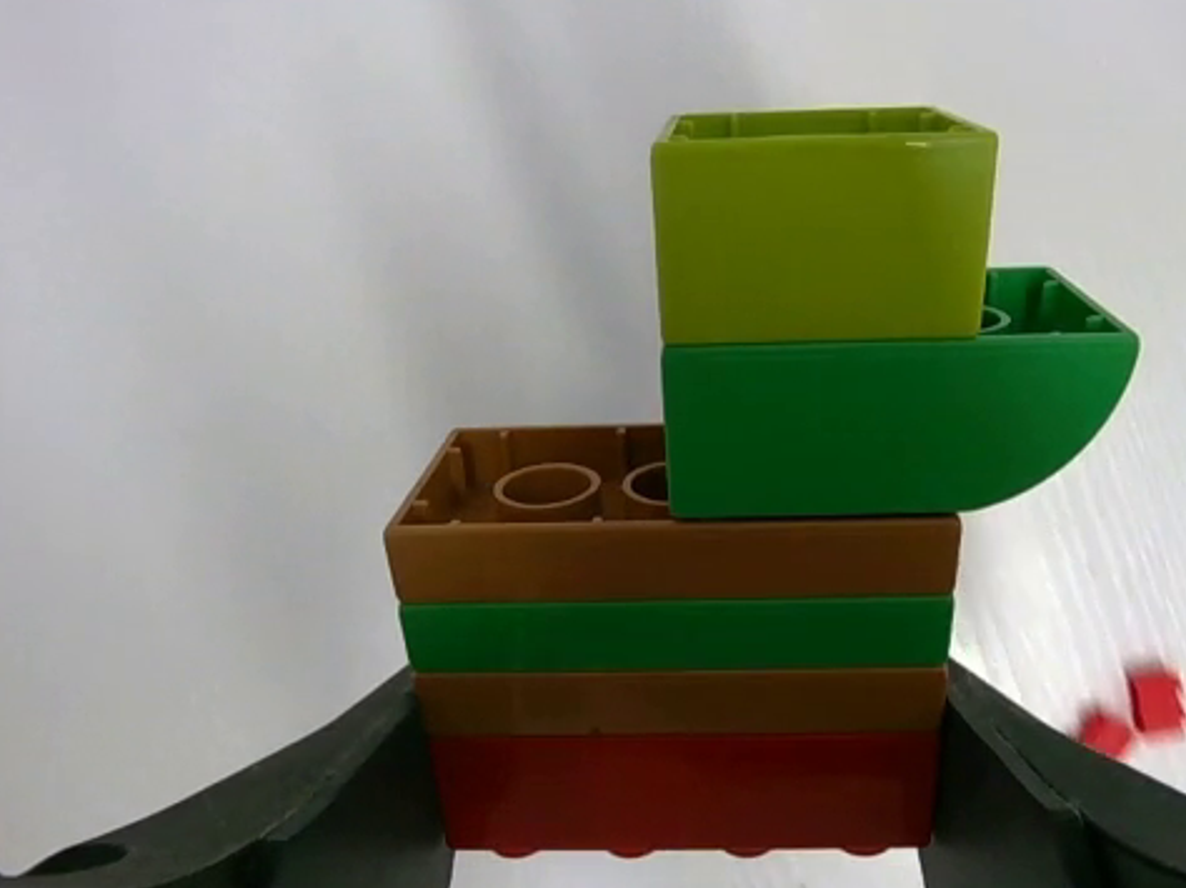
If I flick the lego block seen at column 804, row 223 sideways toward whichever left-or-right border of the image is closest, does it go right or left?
Right
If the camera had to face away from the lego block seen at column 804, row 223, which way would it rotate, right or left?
Left
